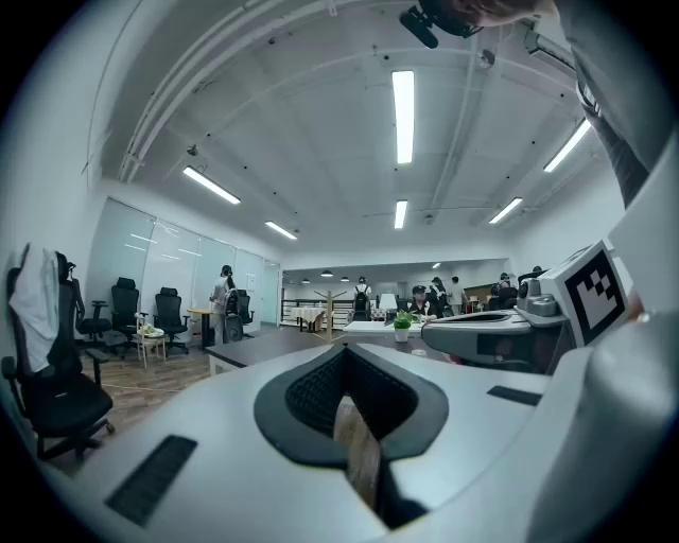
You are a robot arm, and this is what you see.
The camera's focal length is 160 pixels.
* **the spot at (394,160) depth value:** 8.9 feet.
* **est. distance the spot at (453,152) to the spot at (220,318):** 17.0 feet.
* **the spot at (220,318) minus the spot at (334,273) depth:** -12.1 feet.
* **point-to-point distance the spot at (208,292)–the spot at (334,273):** 13.7 feet.
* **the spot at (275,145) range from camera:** 7.9 feet.
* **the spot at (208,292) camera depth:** 9.8 feet.
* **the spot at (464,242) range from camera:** 14.6 feet.
